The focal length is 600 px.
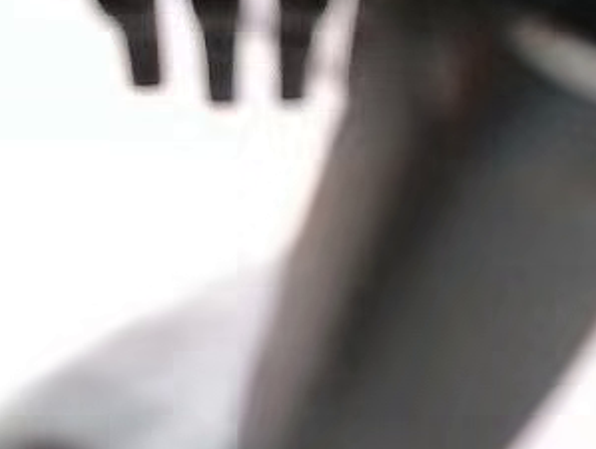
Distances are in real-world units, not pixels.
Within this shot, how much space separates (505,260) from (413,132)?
0.018 metres

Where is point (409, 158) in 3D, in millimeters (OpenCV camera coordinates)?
(11, -7, 60)

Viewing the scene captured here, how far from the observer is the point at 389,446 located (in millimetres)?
97

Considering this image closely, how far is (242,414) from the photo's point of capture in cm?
12.6

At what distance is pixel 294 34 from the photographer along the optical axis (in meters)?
0.127

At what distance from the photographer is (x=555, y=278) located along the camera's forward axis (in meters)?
0.067

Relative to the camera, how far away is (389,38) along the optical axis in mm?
60

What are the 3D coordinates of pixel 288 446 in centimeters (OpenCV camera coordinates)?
(-0.2, 3.5, 10.3)

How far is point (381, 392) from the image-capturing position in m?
0.087

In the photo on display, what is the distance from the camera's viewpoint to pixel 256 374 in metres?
0.111

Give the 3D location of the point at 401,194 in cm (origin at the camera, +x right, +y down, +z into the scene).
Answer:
(1.1, -0.3, 6.4)

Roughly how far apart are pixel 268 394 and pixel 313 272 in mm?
29

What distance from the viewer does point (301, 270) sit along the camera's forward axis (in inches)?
3.42

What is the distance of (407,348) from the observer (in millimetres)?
80

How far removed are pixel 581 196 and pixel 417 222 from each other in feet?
0.052
